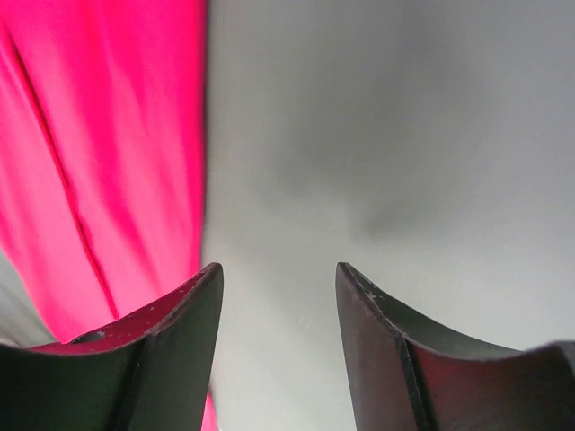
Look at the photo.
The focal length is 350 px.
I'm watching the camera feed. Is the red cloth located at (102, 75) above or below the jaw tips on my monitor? Above.
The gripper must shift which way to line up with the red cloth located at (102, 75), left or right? Left.
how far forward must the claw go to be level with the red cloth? 0.083 m.
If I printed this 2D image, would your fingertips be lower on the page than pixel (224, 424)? No.
